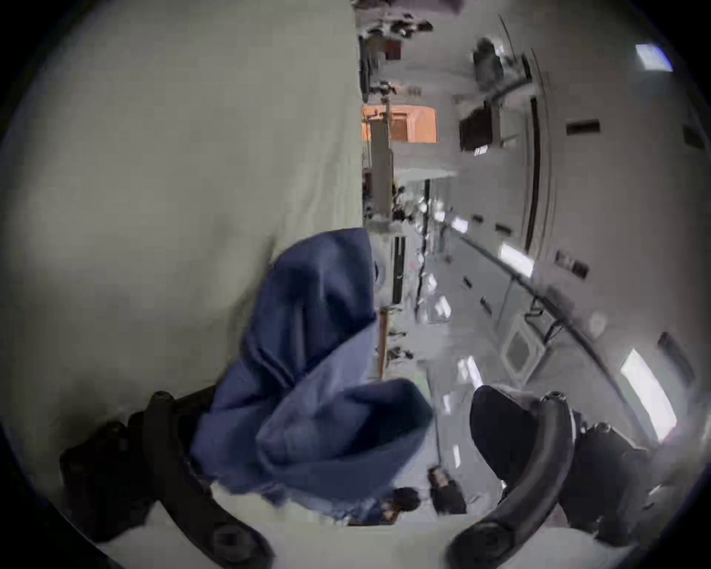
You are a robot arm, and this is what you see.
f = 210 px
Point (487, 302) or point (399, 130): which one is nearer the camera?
Point (399, 130).

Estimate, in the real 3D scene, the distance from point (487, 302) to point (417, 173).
5.26 metres.

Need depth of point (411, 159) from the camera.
5.22 metres.

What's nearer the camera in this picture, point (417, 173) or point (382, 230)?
Point (382, 230).

